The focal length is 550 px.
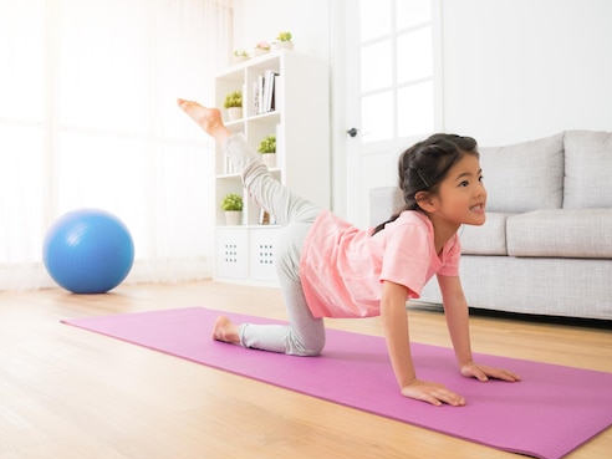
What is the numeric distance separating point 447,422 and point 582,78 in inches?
102

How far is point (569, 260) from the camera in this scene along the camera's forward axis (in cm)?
219

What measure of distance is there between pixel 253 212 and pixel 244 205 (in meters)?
0.13

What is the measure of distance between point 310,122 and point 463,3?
4.29 ft

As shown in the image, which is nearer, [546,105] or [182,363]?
[182,363]

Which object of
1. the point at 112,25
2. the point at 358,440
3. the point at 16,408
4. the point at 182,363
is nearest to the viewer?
the point at 358,440

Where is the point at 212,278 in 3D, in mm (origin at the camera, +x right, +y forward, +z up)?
(-793, 4634, -408)

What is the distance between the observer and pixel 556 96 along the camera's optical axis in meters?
3.09

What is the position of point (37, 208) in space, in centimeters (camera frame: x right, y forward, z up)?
(-186, 377, 15)

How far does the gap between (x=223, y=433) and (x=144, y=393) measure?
1.11 feet

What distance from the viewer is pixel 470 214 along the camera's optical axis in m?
1.23

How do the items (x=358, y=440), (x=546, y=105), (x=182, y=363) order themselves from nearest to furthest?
1. (x=358, y=440)
2. (x=182, y=363)
3. (x=546, y=105)

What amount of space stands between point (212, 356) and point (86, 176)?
9.35 ft

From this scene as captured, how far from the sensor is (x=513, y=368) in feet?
4.86

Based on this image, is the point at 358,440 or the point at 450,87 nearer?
the point at 358,440

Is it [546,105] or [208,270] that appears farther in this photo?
[208,270]

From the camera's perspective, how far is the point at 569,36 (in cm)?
303

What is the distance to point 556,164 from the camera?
280cm

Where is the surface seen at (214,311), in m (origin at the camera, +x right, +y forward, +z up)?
(-0.43, 2.58, -0.38)

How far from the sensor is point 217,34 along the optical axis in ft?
15.8

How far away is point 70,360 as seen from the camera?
1599mm

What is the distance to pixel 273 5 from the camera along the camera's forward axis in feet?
15.4

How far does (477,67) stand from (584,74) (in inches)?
25.1
